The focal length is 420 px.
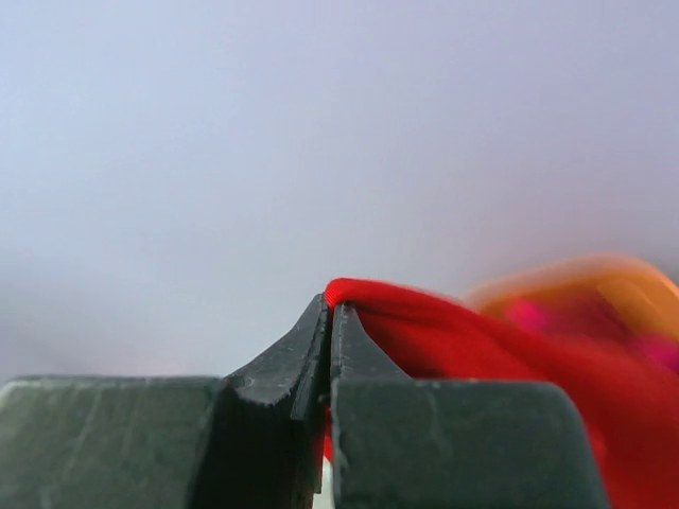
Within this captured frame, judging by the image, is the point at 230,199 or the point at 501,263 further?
the point at 501,263

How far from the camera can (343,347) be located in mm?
94

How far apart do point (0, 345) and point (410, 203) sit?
855 mm

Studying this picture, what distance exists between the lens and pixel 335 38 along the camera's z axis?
40.8cm

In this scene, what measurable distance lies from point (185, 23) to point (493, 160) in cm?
36.4

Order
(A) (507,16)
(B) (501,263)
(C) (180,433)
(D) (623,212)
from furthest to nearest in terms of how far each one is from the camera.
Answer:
(B) (501,263), (D) (623,212), (A) (507,16), (C) (180,433)

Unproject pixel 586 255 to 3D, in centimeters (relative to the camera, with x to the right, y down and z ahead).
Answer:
(34.0, 0.4, 59.2)

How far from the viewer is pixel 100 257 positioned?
0.654m

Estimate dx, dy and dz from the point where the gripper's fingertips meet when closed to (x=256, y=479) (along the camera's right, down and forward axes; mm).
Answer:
(-5, 8, -101)

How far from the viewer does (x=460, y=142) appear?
48.1 cm

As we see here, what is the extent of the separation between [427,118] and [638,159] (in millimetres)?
256

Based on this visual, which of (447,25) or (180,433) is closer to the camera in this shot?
(180,433)

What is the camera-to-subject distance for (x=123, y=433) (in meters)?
0.031

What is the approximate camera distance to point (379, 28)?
1.312ft

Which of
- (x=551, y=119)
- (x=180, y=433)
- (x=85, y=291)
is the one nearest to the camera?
(x=180, y=433)

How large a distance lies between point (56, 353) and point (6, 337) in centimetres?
9.3

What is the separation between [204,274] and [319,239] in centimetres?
20.9

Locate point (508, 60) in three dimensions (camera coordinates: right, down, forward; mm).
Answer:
(161, -192, 415)

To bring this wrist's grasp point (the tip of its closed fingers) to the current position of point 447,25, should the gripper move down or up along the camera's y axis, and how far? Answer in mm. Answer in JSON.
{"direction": "up", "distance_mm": 235}

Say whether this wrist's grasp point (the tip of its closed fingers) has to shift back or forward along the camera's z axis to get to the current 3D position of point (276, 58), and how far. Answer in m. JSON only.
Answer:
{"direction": "forward", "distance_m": 0.277}

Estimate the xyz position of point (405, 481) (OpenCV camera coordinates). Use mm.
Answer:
(4, 16, 29)

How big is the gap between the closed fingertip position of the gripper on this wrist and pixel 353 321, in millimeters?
36

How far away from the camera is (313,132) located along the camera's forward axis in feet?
1.584

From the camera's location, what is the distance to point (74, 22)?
410 millimetres

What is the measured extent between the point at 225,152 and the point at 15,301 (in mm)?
562

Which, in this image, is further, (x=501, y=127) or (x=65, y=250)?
(x=65, y=250)

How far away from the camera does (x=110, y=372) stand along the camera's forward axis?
0.913m
